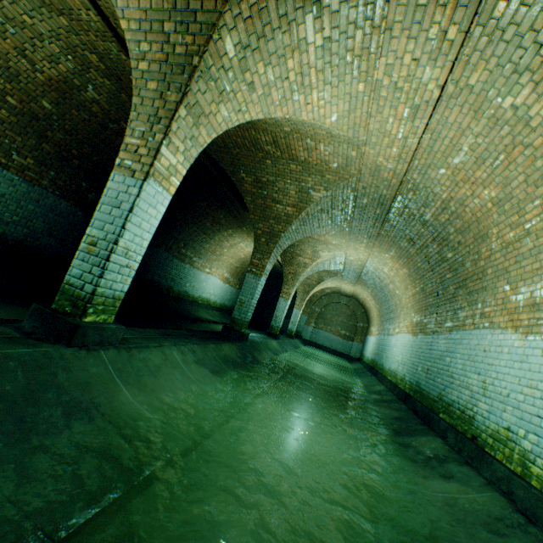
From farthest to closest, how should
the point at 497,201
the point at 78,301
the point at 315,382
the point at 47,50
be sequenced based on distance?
the point at 315,382
the point at 47,50
the point at 497,201
the point at 78,301

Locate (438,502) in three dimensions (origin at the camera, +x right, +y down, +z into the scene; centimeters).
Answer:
(170, 236, 278)

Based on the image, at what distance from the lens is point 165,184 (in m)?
3.17

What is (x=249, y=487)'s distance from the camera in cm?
228

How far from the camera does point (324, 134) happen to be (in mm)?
4965

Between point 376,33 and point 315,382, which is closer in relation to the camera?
point 376,33

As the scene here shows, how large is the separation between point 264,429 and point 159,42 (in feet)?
15.3

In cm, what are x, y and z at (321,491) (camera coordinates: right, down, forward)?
(47, 210, 259)

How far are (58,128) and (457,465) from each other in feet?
31.4

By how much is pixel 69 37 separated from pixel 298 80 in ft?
14.4

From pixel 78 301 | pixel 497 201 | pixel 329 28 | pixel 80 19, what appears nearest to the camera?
pixel 78 301

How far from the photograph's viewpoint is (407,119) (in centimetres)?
397

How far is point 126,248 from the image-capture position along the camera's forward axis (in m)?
2.96

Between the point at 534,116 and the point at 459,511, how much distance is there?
4.19m

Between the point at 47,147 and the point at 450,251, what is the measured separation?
9.26 m

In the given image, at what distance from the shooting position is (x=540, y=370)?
9.98 ft

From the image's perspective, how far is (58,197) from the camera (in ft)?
22.3

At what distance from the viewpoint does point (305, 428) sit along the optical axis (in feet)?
13.3

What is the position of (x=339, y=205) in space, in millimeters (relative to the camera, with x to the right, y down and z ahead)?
(1829, -1761, 7270)

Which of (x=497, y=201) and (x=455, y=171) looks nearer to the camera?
(x=497, y=201)

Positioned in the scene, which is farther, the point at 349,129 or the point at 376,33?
the point at 349,129

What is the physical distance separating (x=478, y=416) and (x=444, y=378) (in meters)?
1.48

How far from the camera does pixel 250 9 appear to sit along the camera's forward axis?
271 centimetres
